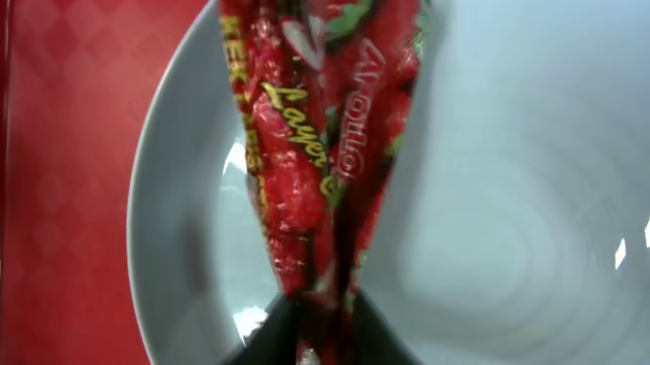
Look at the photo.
Comparing how far the surface at (575, 267) and the surface at (73, 204) are from the camera, the farther is the surface at (73, 204).
The direct distance between the surface at (605, 279) and the surface at (575, 267) works out to 0.3in.
The camera is separated from the surface at (241, 243) by 4.0in.
Relative to the camera, the surface at (605, 279) sits at a depth of 3.4in.
The distance from the surface at (257, 43) to the surface at (28, 228) is 4.8in.
Between the surface at (28, 228) and the surface at (630, 327), the greater distance from the camera belongs to the surface at (28, 228).
The surface at (257, 43) sits 3.1in from the camera.
A straight line from the surface at (73, 204) to the surface at (630, 327) would be 7.1in long.
